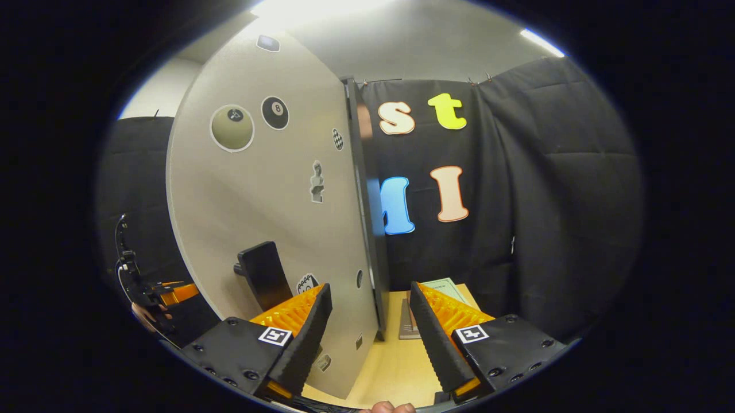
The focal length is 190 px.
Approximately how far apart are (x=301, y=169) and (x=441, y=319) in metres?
0.209

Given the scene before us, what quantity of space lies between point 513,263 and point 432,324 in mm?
970

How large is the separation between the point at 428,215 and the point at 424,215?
21mm

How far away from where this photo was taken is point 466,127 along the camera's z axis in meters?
0.816

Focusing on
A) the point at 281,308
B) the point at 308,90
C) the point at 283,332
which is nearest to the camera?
the point at 283,332

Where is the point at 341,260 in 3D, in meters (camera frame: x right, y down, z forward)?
(-0.043, 0.090, 0.283)

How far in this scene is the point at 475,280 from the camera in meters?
0.834

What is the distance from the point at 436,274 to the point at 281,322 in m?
0.959

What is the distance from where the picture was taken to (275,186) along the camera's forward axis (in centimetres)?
15.9

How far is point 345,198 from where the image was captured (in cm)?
31.2

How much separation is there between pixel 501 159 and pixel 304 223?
973 millimetres

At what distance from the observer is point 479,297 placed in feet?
2.662

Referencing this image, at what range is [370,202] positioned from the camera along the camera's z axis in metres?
0.372

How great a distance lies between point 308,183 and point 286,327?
0.179 meters

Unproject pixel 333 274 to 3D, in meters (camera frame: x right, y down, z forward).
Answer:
(-0.052, 0.106, 0.252)

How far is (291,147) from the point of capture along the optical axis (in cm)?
18.1

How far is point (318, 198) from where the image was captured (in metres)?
0.233

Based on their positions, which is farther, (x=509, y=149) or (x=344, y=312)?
(x=509, y=149)

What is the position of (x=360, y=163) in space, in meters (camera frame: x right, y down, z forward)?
(-0.017, -0.106, 0.349)

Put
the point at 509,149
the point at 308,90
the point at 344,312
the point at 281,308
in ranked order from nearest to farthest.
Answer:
the point at 281,308, the point at 308,90, the point at 344,312, the point at 509,149

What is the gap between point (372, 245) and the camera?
383 mm

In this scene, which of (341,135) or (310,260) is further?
(341,135)

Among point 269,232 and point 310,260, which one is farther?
point 310,260
